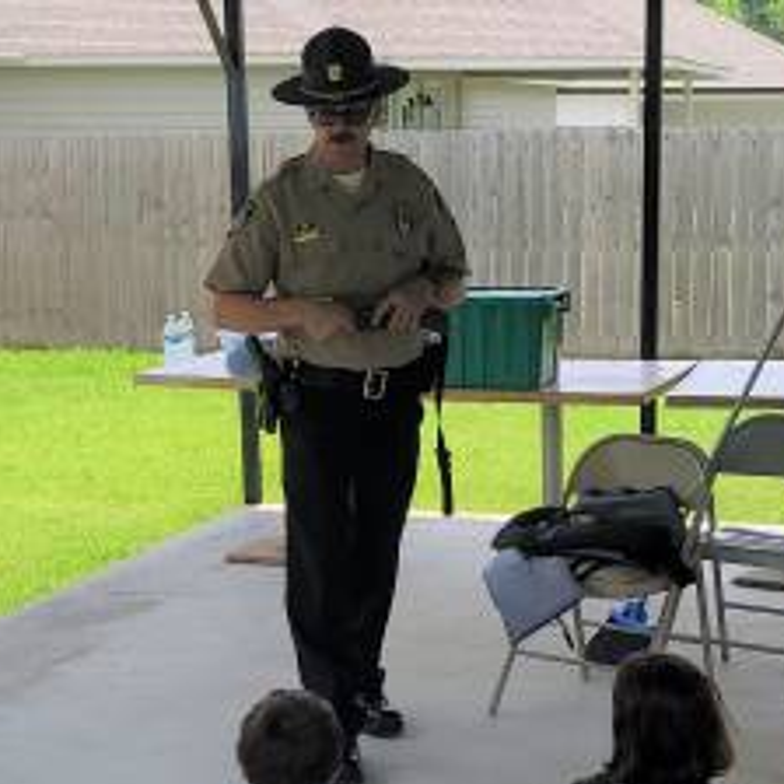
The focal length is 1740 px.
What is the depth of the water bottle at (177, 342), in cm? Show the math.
Edges: (178, 312), (179, 367)
Actual size ≈ 19.6 cm
Apparent size = √((179 − 178)² + (367 − 312)²) = 55 px
Depth = focal length × actual size / apparent size = 1740 × 19.6 / 55 = 620.1 cm
